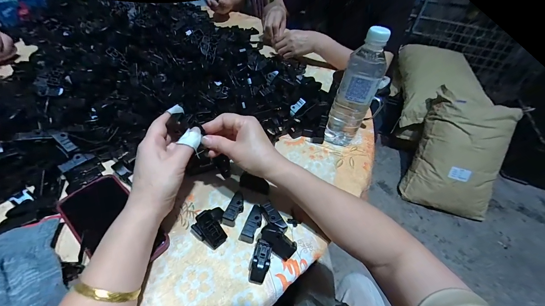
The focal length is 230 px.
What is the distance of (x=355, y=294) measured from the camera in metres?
0.55

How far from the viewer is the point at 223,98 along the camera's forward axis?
0.47 m

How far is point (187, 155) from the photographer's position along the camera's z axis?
0.858ft

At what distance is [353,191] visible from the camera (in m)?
0.39

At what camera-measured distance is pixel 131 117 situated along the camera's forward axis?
0.40m

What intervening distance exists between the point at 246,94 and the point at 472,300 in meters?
0.45

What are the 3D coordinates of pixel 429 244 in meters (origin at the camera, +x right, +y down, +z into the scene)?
(0.874, 0.513, 1.292)

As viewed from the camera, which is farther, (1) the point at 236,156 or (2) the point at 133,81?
(2) the point at 133,81

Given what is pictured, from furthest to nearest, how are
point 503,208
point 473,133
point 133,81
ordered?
point 503,208, point 473,133, point 133,81

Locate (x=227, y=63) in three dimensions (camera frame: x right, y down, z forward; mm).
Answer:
(-100, -200, 518)

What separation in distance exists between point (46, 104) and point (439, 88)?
1.64 metres

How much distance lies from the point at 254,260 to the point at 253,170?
0.11 meters

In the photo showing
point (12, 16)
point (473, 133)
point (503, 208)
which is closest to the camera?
point (12, 16)

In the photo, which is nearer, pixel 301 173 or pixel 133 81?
pixel 301 173

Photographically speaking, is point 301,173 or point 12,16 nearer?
point 301,173

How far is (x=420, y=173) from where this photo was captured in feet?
4.35

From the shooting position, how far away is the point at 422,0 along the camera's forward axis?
2149mm

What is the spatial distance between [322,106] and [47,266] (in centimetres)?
45.6

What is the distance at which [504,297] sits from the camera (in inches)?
42.56

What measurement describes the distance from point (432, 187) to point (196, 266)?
1.42 metres

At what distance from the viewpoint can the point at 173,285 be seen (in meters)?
0.28

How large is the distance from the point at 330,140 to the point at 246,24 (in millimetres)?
711

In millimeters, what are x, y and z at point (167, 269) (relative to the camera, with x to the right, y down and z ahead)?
(-131, 145, 288)
